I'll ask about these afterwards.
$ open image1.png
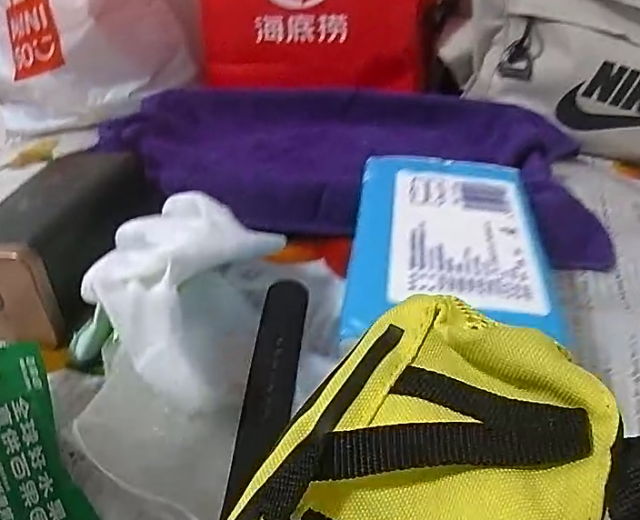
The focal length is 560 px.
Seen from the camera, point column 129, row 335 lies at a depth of 20.8 centimetres.
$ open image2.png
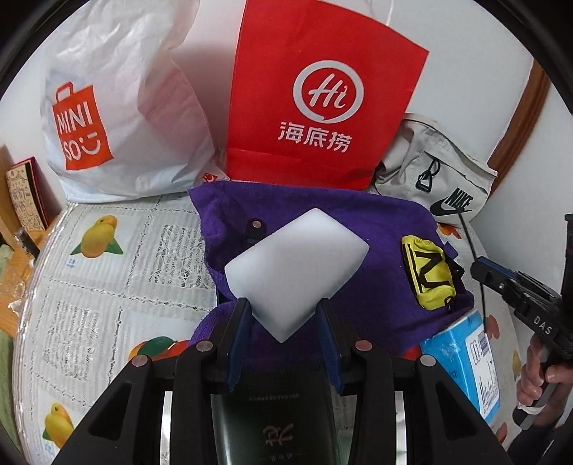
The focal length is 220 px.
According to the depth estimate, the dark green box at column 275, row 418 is 10.2 centimetres from the camera.
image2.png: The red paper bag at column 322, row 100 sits 21.6 centimetres from the camera.
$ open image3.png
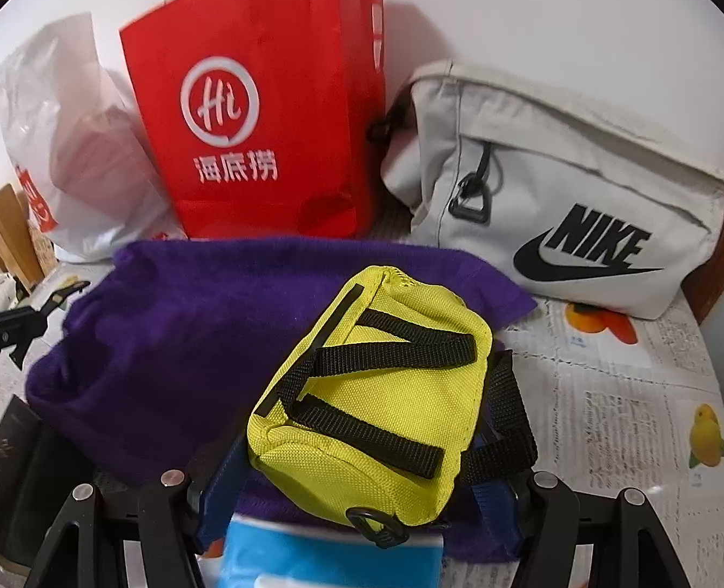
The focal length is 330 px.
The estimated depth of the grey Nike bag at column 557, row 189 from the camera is 20.6 centimetres.
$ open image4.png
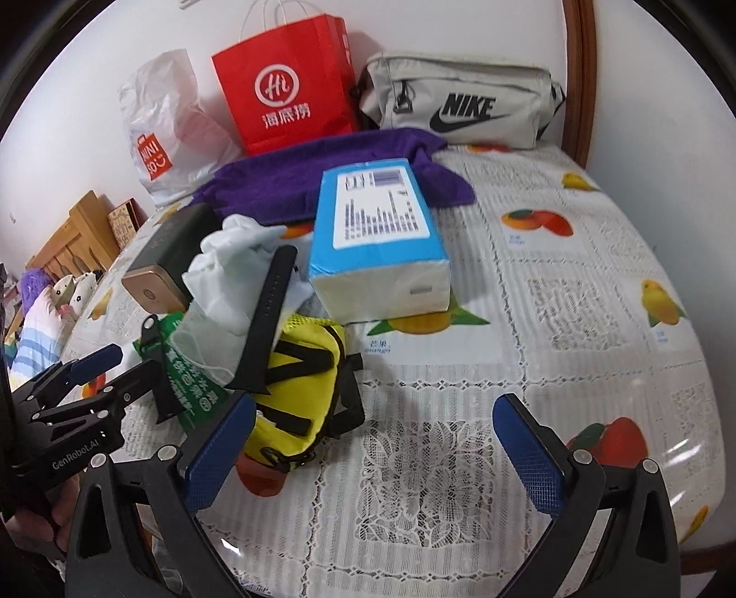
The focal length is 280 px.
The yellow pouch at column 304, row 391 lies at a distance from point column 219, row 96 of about 68.4 centimetres.
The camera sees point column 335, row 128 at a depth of 42.9 centimetres.
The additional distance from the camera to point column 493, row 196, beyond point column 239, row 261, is 9.8 centimetres.
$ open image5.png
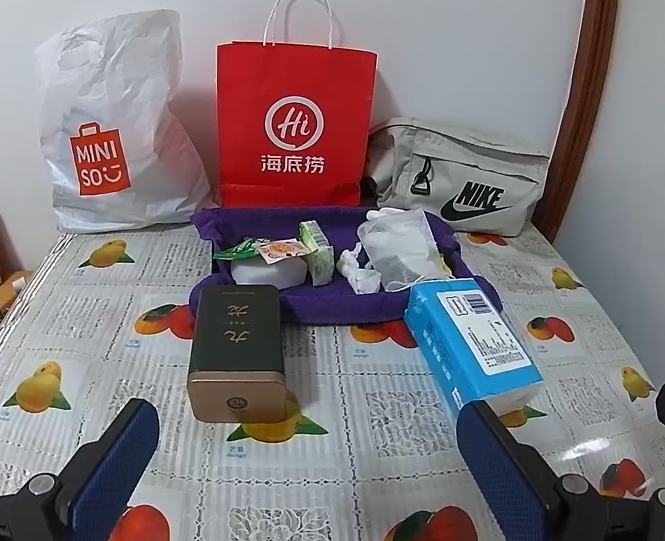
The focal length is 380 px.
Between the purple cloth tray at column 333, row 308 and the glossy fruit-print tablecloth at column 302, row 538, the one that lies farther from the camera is the purple cloth tray.
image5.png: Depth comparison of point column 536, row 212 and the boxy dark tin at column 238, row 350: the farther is point column 536, row 212.
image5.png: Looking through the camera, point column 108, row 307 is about 40.5 centimetres away.
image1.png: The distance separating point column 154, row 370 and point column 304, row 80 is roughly 42.7 centimetres.
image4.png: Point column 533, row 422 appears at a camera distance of 7.9 centimetres.
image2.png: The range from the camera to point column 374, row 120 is 23.6 centimetres.
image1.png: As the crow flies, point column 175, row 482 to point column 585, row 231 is 28.4 centimetres.
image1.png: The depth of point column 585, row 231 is 33.4 centimetres.
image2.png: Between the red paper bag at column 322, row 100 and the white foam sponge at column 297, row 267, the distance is 21.6 centimetres.
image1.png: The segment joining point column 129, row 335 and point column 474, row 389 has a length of 14.7 centimetres.
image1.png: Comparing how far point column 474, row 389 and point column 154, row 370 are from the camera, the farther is point column 154, row 370.
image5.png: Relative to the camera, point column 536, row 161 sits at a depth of 63.7 centimetres.
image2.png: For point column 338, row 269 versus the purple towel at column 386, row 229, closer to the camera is point column 338, row 269.
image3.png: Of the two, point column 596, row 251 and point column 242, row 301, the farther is point column 242, row 301.
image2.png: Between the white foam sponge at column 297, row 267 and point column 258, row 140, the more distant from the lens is point column 258, row 140.
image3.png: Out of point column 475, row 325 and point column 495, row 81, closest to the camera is point column 475, row 325.
